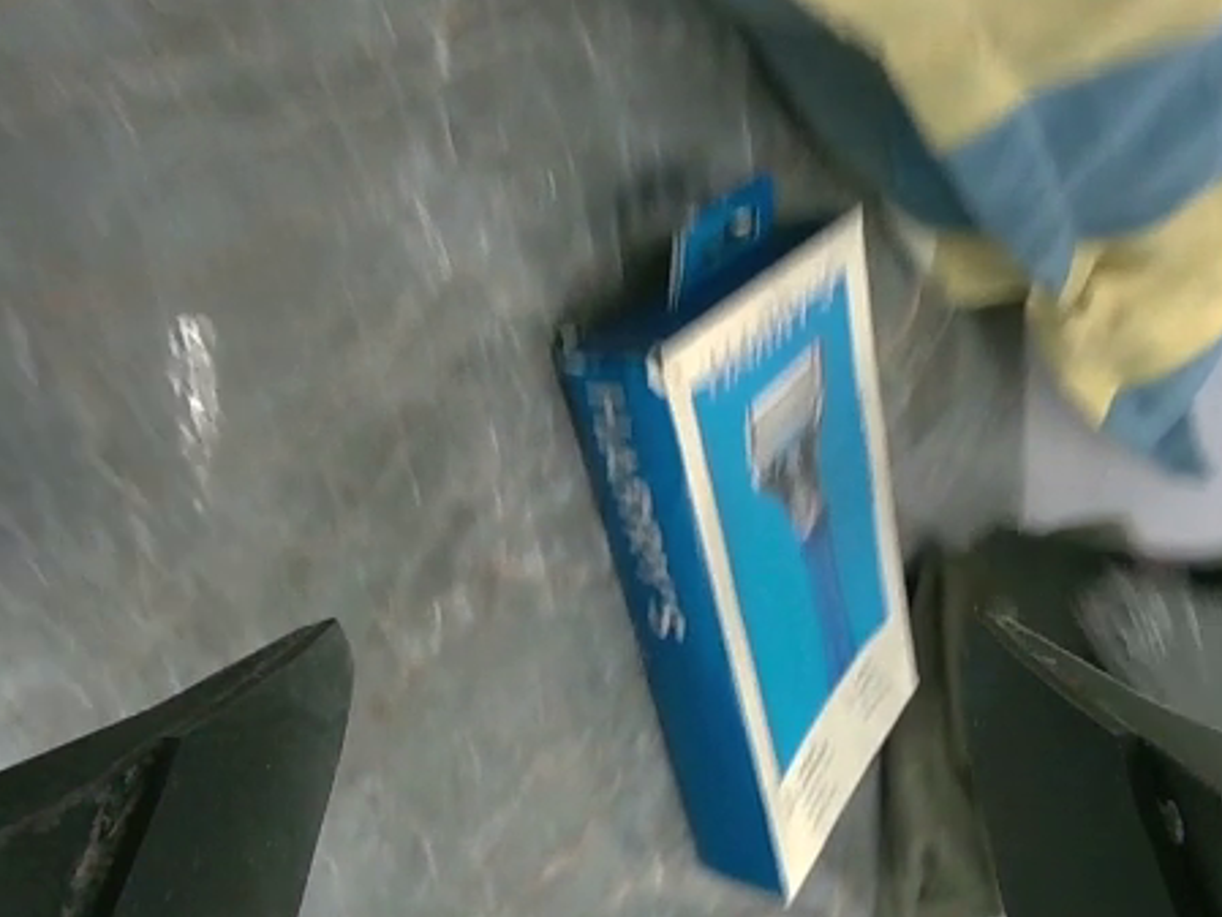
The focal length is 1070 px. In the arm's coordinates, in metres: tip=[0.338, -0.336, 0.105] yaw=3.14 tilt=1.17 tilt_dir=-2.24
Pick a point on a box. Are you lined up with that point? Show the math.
Box: at (722, 401)
Spot straight below the gripper: (245, 592)
Offset right in the picture ≈ 0.121 m
Offset up in the picture ≈ 0.038 m
Picture right, in the arm's axes = (cos(yaw), sin(yaw)) = (cos(3.14), sin(3.14)) = (-1.000, 0.002)
Picture up, in the arm's axes = (-sin(yaw), cos(yaw)) = (-0.002, -1.000)
Move = offset right * picture right + offset up * picture up = 0.121 * (-1.000, 0.002) + 0.038 * (-0.002, -1.000) = (-0.121, -0.038) m
Target = tip + move = (0.338, -0.336) + (-0.121, -0.038) = (0.217, -0.374) m
Distance to move = sqrt((-0.121)^2 + (-0.038)^2) = 0.127 m
Lined up (within 0.02 m)? 0.127 >= 0.02, so no
